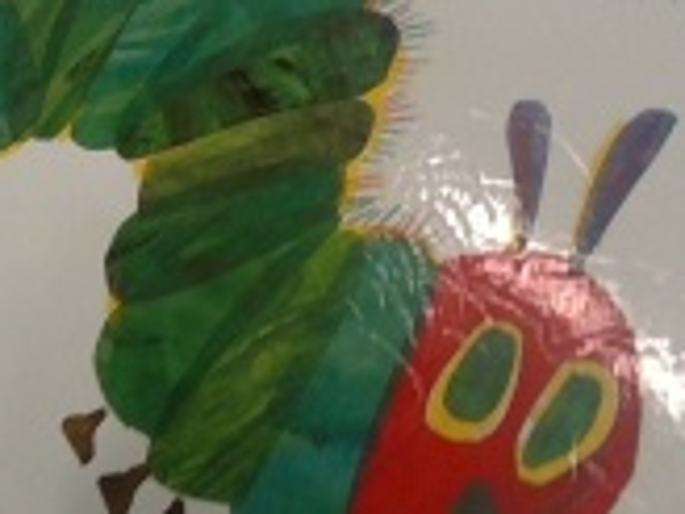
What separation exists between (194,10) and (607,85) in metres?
0.07

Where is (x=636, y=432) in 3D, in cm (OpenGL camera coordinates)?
(3.2, -1.9, -10.5)

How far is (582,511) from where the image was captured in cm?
10.3

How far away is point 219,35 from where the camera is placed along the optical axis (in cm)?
14.9

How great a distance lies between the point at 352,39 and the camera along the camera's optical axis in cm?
14.1

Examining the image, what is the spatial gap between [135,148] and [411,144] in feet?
0.15

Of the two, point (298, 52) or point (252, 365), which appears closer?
point (252, 365)

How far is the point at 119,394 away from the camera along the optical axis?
0.12m

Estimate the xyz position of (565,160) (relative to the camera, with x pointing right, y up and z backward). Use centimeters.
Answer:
(2.9, 1.3, -12.2)

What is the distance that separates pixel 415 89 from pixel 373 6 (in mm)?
19

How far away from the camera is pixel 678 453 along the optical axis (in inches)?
3.71

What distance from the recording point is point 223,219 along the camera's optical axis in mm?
132

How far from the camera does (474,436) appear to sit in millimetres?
109

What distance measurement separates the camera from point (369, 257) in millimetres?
123

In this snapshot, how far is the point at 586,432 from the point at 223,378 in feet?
0.15

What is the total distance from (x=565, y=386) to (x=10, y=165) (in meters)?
0.10

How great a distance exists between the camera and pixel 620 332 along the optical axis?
100mm

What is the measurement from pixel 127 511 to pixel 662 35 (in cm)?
8.9

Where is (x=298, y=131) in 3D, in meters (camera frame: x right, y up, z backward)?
(-0.007, 0.019, -0.136)

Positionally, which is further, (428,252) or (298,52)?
(298,52)
